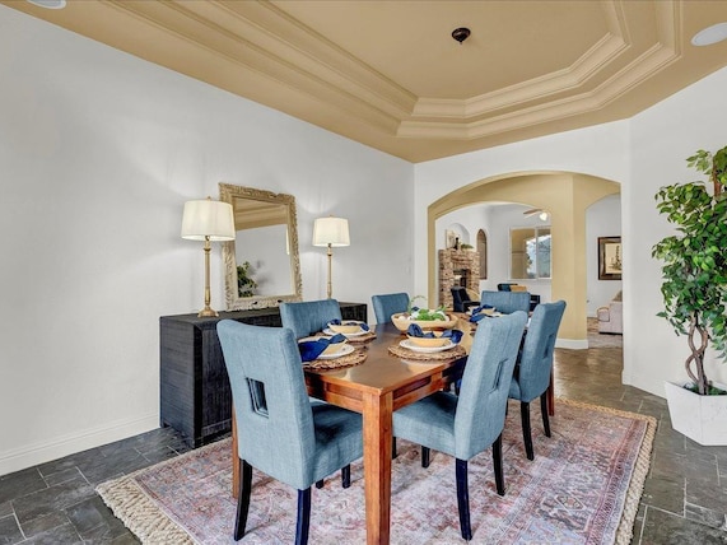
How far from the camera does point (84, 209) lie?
8.79 ft

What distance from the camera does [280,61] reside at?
122 inches

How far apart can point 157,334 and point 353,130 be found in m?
2.90

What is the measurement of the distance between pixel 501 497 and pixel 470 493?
0.15m

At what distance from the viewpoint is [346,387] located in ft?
5.11

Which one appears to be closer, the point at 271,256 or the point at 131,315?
the point at 131,315

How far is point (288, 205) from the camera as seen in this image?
3.93m

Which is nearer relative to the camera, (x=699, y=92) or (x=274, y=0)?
(x=274, y=0)

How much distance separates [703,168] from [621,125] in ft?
5.69

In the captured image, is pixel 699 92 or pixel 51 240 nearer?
pixel 51 240

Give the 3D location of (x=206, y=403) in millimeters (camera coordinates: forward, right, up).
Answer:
(2708, -1065, -892)

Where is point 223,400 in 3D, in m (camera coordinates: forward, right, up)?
(2.81, -0.99, -0.91)

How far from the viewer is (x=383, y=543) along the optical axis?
1466 millimetres

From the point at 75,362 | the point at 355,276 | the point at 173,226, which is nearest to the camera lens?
the point at 75,362

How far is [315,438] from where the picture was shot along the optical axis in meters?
1.57

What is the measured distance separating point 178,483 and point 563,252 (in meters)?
5.75

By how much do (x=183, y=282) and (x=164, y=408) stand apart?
95 cm

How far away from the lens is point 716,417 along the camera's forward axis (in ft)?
8.15

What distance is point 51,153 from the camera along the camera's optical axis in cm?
255

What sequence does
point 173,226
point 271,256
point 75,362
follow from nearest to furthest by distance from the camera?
point 75,362, point 173,226, point 271,256

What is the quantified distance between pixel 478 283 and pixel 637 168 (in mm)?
6142

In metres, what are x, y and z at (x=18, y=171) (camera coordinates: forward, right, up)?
(2.44, -2.07, 0.61)

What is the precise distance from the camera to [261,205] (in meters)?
3.71
